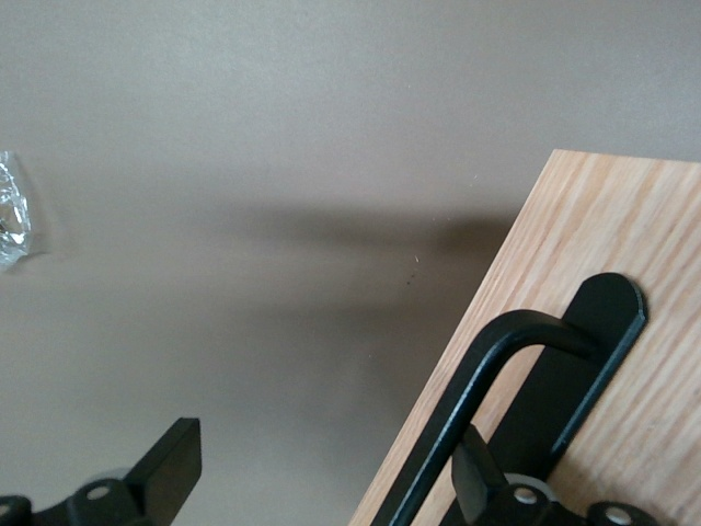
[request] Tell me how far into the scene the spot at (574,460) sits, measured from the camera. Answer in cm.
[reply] It's 13.2 cm away.
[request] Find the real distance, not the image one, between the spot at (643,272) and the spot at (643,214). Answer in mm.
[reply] Around 21 mm.
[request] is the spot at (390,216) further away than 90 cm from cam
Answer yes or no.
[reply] no
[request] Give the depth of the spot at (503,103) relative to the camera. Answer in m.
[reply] About 0.347 m.
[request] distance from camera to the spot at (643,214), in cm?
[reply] Somewhere near 14.1 cm.
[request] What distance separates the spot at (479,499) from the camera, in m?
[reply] That's 0.113 m.
